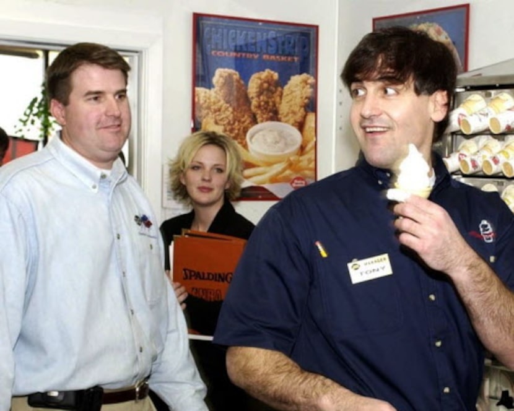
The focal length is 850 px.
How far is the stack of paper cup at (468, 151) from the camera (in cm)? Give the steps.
Edges: (449, 172), (489, 135)
Actual size ≈ 22.0 cm
Size in the image = √((489 - 449)² + (172 - 135)²) = 54 px
Depth = focal length · actual size / size in the image = 850 · 22.0 / 54 = 346.3 cm
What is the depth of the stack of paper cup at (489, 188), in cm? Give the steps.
Edges: (480, 188), (497, 188)
Actual size ≈ 6.7 cm
Size in the image = 497 - 480 = 17 px
Depth = focal length · actual size / size in the image = 850 · 6.7 / 17 = 335.0 cm
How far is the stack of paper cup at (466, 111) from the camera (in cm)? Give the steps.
Edges: (445, 132), (483, 97)
Actual size ≈ 20.8 cm
Size in the image = √((483 - 445)² + (132 - 97)²) = 52 px
Depth = focal length · actual size / size in the image = 850 · 20.8 / 52 = 340.0 cm
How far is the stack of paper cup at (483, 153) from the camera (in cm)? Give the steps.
Edges: (460, 171), (503, 143)
Actual size ≈ 20.1 cm
Size in the image = √((503 - 460)² + (171 - 143)²) = 51 px
Depth = focal length · actual size / size in the image = 850 · 20.1 / 51 = 335.0 cm
